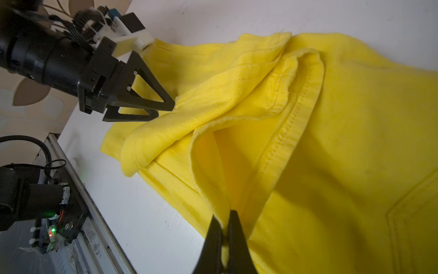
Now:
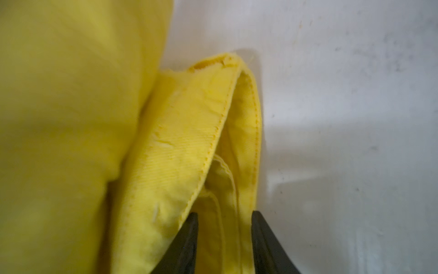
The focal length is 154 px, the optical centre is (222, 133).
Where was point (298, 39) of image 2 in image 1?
out of view
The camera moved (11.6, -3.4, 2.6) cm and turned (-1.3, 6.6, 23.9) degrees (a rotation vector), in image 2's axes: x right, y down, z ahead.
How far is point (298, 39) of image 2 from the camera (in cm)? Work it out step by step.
In image 1: out of view, so can't triangulate
Depth by eye ≈ 10.5 cm
